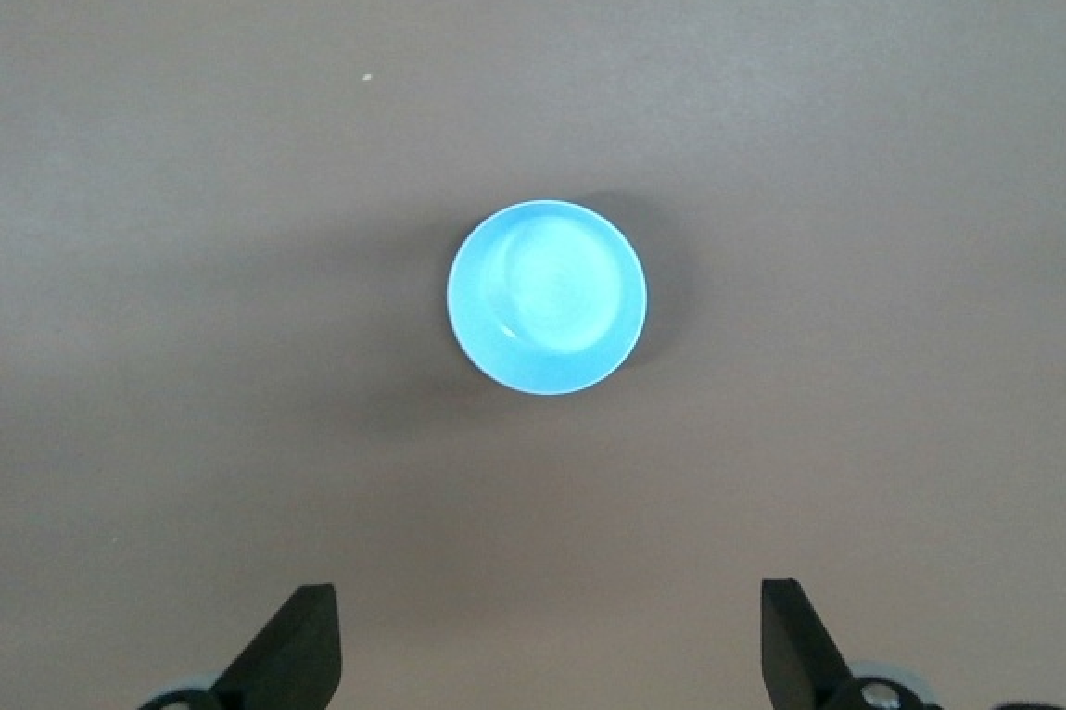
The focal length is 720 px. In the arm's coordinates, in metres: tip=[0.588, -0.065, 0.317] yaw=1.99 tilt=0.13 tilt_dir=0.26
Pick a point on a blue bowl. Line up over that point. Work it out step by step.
Blue bowl: at (545, 297)
Where the gripper would land: (587, 304)
Gap right in the picture ≈ -0.028 m
Gap up in the picture ≈ 0.004 m
Picture right, in the arm's axes = (cos(yaw), sin(yaw)) = (cos(1.99), sin(1.99)) = (-0.407, 0.913)
Picture up, in the arm's axes = (-sin(yaw), cos(yaw)) = (-0.913, -0.407)
Move = gap right × picture right + gap up × picture up = -0.028 × (-0.407, 0.913) + 0.004 × (-0.913, -0.407) = (0.008, -0.027) m
Goal = tip + move = (0.588, -0.065) + (0.008, -0.027) = (0.596, -0.092) m
Length of the move = √(0.008² + (-0.027)²) = 0.028 m
Lined up already (within 0.02 m)? 0.028 ≥ 0.02, so no
